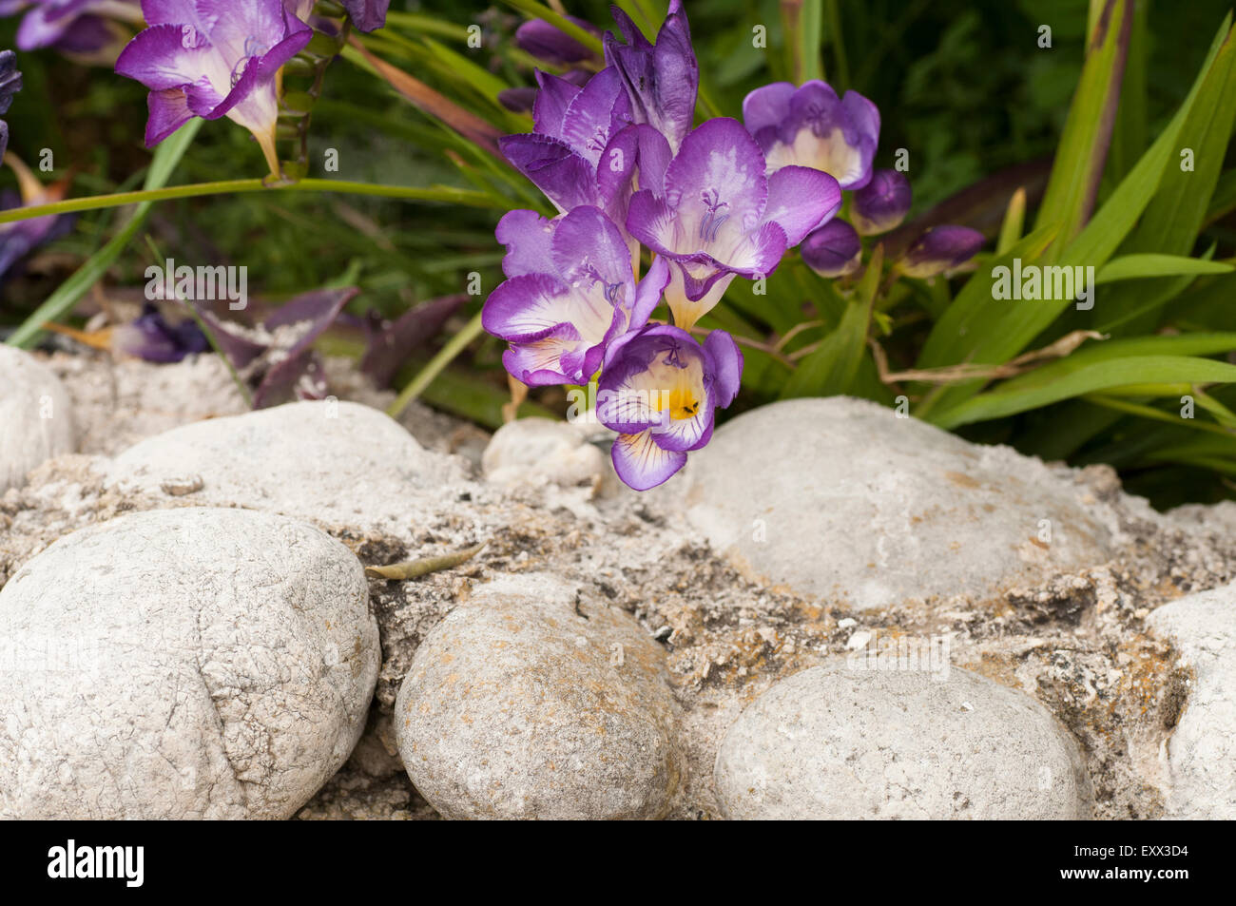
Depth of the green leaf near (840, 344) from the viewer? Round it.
18 inches
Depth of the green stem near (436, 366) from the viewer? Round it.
20 inches
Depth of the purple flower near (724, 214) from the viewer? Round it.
14 inches
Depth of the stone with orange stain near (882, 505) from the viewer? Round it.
17 inches
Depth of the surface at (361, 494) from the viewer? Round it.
18 inches
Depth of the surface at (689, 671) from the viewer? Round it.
16 inches
